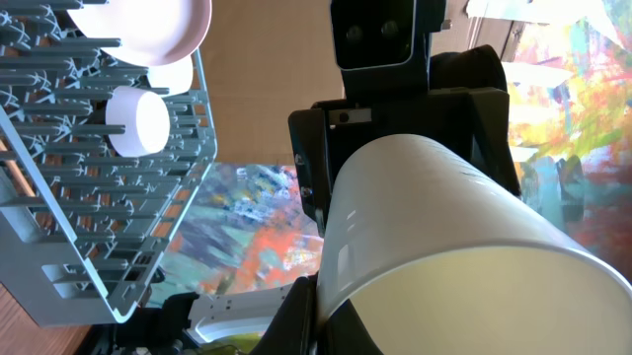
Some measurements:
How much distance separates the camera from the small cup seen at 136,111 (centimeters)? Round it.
About 47 cm
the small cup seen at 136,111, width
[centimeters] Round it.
About 10 cm
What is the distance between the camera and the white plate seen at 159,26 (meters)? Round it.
About 0.47 m
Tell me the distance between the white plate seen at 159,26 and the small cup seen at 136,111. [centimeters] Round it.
About 13 cm
